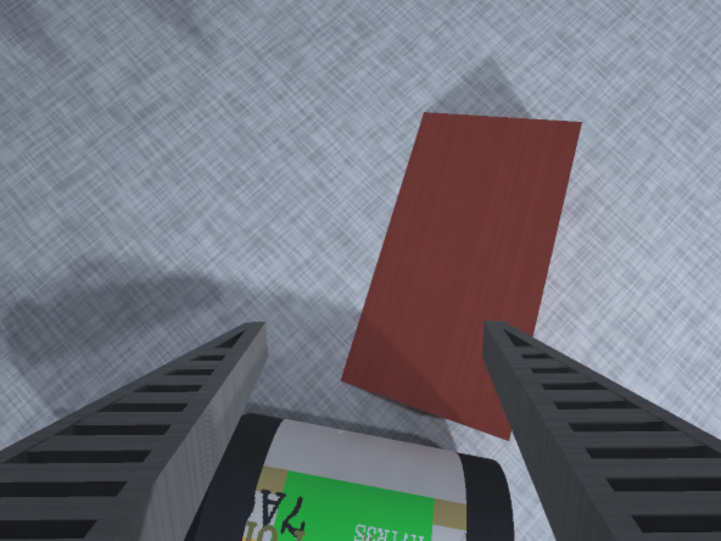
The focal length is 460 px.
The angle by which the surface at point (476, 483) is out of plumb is 32 degrees.
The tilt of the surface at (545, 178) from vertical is 65 degrees.
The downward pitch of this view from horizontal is 81 degrees.
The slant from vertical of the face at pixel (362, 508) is 63 degrees.
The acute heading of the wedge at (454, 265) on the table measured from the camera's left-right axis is 73 degrees.
